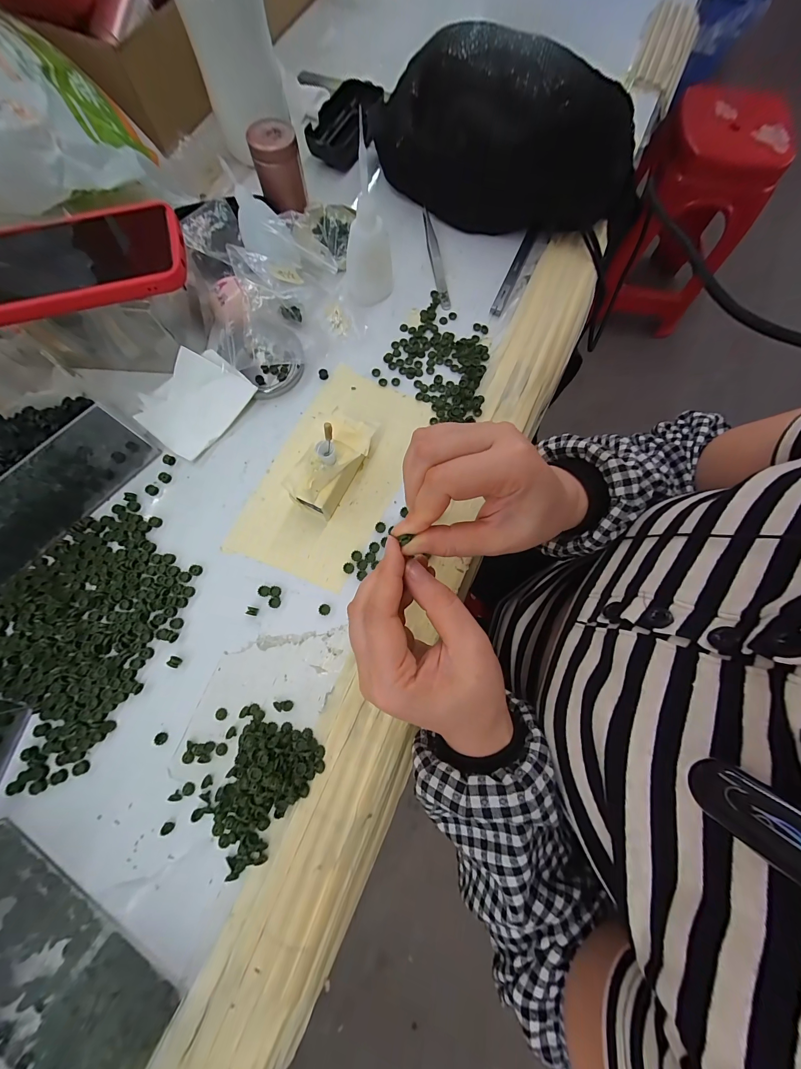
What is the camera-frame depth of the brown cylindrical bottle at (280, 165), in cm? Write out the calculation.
Opposite edges: (267, 118), (290, 211)
True span across the view: about 9.4 cm
Span in pixels = sqrt((290 - 267)^2 + (211 - 118)^2) = 96 px
Focal length: about 340 px
Distance = focal length * true span / span in pixels = 340 * 9.4 / 96 = 33.3 cm
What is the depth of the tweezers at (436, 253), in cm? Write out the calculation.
Opposite edges: (424, 209), (446, 310)
True span across the view: about 10.9 cm
Span in pixels = sqrt((446 - 424)^2 + (310 - 209)^2) = 103 px
Distance = focal length * true span / span in pixels = 340 * 10.9 / 103 = 36.0 cm
